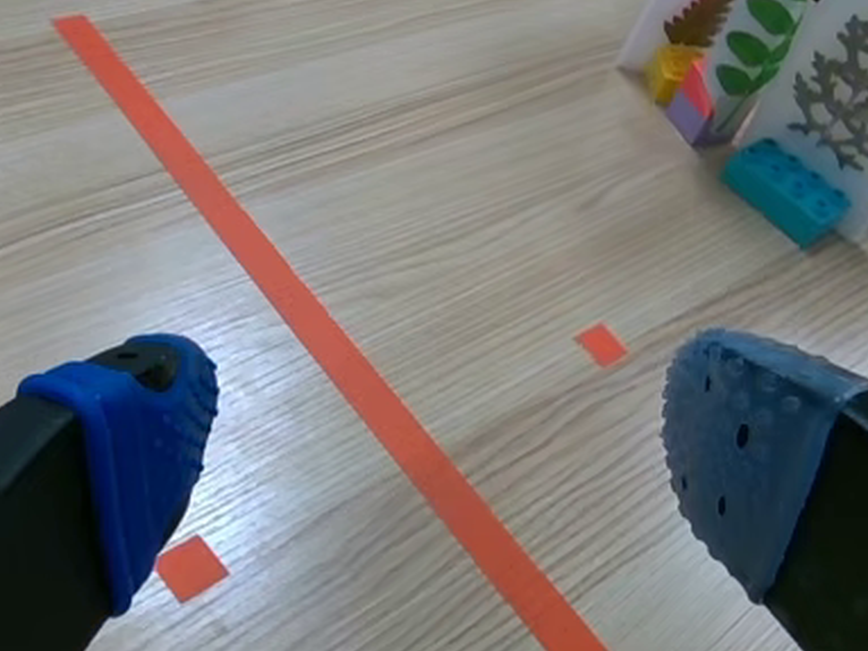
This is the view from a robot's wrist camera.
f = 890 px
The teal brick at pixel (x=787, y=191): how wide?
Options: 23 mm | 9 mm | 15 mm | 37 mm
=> 37 mm
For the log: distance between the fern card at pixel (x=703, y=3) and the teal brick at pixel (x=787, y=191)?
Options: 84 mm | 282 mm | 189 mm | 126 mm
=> 126 mm
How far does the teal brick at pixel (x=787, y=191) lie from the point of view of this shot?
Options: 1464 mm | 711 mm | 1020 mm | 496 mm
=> 496 mm
